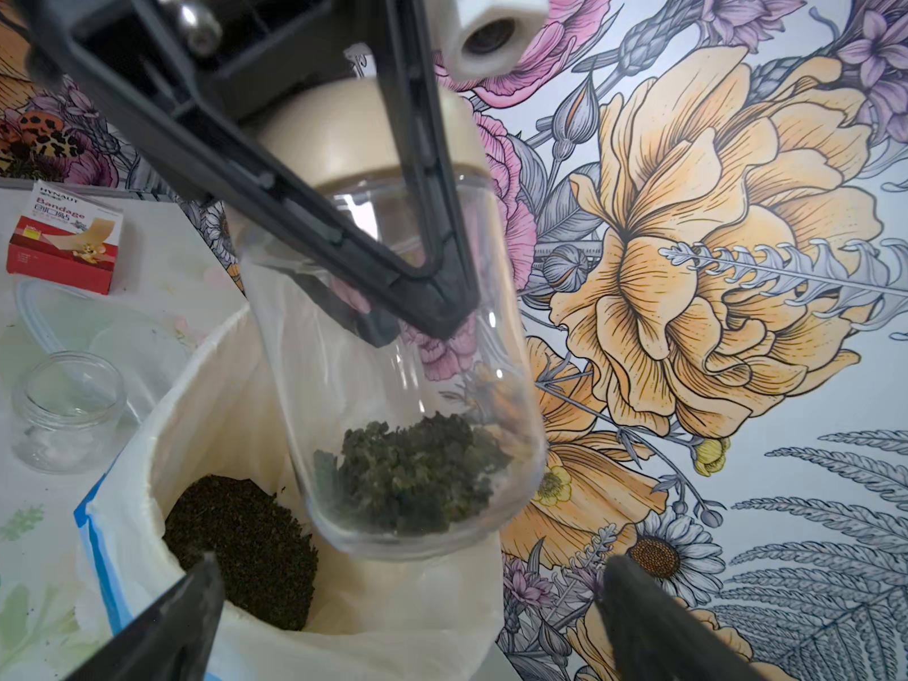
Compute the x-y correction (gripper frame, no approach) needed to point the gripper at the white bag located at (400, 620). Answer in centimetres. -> left 1.0 centimetres, down 20.8 centimetres
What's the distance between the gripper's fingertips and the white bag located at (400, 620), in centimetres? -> around 23.7 centimetres
